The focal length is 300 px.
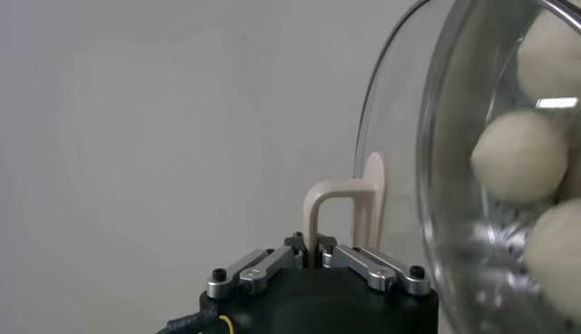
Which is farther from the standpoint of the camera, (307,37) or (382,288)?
(307,37)

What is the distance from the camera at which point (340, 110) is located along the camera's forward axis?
1.624 feet

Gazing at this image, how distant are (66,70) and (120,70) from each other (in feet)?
0.332

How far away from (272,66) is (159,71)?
7.81 inches

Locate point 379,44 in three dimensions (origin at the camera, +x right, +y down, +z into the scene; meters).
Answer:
(0.138, -0.201, 0.474)

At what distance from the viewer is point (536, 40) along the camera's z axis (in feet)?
0.641

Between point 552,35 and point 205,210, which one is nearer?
point 552,35

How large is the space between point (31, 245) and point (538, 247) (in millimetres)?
781

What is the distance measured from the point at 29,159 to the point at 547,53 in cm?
75.6

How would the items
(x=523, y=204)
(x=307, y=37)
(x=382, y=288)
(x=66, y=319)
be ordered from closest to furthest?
1. (x=382, y=288)
2. (x=523, y=204)
3. (x=307, y=37)
4. (x=66, y=319)

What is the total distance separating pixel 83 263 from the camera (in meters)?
0.572

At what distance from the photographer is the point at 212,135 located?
0.519 meters

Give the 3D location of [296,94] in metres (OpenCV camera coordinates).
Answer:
(0.005, -0.125, 0.497)

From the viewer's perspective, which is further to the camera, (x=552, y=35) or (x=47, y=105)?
(x=47, y=105)

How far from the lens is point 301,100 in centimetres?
49.8

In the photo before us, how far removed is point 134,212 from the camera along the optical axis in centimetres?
55.1

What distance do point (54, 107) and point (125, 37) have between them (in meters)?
0.189

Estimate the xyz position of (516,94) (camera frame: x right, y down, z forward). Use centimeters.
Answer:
(20.7, -6.9, 27.4)

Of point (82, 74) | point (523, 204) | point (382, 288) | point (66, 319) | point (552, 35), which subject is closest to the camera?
point (382, 288)

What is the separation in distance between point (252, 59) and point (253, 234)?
0.994ft

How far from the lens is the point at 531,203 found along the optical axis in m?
0.253

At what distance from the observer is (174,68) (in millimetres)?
509

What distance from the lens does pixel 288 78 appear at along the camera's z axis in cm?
49.4
